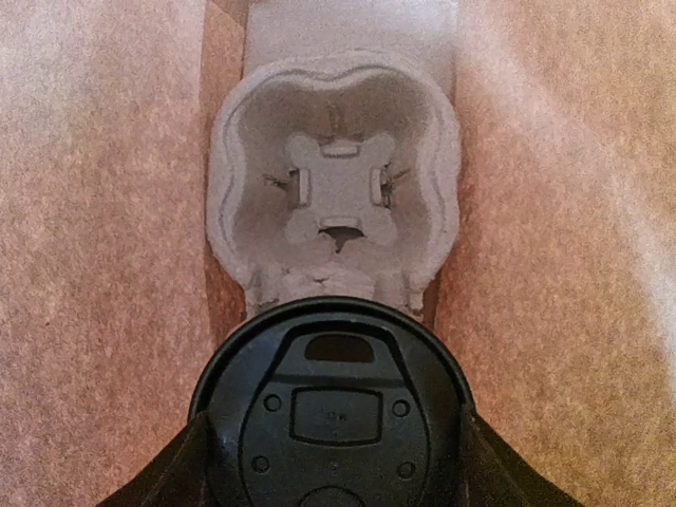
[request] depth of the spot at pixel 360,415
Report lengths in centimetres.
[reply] Close to 8.0 centimetres.
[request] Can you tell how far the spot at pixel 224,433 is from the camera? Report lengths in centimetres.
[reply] 8.1 centimetres, roughly.
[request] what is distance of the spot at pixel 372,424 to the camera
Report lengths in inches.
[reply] It's about 3.1 inches away.
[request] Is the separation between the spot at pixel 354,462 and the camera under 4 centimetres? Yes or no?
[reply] no
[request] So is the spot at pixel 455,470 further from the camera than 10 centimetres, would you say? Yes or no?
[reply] no
